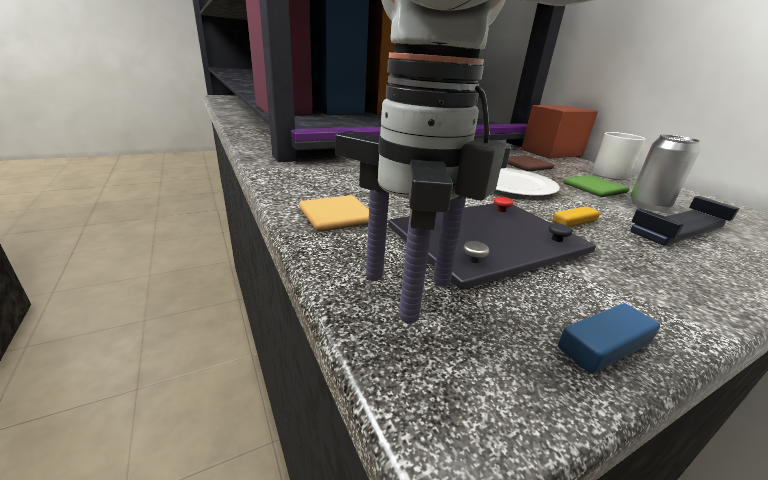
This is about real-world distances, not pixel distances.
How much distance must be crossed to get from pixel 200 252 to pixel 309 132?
5.725ft

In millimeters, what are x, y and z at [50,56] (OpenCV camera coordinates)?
(-3054, -1680, 3175)

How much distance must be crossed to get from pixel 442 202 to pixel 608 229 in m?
0.450

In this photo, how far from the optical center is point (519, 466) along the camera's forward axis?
205 millimetres

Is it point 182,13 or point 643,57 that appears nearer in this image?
point 643,57

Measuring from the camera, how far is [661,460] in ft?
1.713

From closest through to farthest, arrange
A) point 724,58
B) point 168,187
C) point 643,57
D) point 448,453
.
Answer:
point 448,453, point 724,58, point 643,57, point 168,187

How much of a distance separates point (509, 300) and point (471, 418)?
0.487 feet

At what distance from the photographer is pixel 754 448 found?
751mm

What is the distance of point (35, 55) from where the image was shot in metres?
3.129

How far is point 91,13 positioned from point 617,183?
14.604 feet

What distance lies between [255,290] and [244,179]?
470mm

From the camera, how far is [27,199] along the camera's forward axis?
8.549 ft

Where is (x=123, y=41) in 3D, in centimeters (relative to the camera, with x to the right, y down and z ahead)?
(-252.1, -192.1, 335.5)

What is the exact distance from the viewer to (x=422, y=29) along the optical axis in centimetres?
20.4

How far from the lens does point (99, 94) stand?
3.445 m

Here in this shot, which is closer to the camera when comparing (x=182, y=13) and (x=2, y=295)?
(x=2, y=295)

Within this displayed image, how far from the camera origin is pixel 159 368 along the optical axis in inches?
53.05

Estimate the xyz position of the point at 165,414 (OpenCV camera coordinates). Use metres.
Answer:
(-0.746, 0.596, 1.184)

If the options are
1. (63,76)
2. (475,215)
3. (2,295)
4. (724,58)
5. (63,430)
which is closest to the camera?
(475,215)

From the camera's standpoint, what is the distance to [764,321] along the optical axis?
0.347 m

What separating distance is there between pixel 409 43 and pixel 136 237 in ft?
8.437

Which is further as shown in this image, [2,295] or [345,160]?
[2,295]
